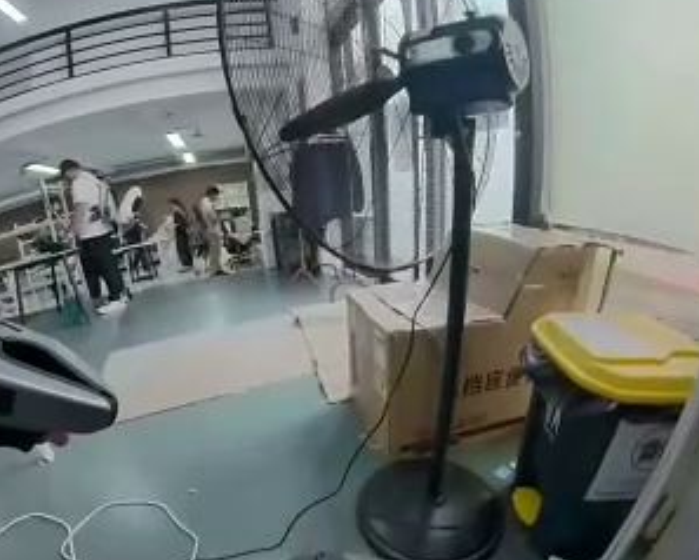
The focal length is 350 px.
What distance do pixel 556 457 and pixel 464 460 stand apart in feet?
1.393

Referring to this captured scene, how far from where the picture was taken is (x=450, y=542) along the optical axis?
2.256ft

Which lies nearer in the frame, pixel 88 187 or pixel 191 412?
pixel 191 412

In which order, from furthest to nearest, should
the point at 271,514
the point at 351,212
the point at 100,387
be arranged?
1. the point at 271,514
2. the point at 351,212
3. the point at 100,387

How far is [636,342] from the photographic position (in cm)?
61.9

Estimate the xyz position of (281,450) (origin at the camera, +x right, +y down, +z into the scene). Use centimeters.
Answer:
(-23.3, 57.8, 110.9)

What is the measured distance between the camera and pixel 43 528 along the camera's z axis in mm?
688

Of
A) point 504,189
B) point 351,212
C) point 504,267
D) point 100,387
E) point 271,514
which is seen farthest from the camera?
point 504,189

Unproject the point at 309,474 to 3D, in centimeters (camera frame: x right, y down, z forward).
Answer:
(-12.1, 60.1, 99.5)

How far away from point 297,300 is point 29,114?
400.8 cm

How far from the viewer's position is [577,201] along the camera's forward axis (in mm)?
1268

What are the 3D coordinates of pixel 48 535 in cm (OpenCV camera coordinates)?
(-92.0, 70.7, 66.8)

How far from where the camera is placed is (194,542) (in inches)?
28.28

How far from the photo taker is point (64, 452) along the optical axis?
41.61 inches

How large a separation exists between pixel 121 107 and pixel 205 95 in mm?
991

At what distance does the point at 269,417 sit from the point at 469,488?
80.4cm

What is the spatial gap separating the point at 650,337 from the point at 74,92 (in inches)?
203.18

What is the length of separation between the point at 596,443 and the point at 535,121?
4.157 feet

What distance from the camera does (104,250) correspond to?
3173 mm

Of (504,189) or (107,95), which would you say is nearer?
(504,189)

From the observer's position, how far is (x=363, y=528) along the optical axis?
29.92 inches

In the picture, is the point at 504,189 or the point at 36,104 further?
the point at 36,104

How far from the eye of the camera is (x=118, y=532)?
0.721 metres
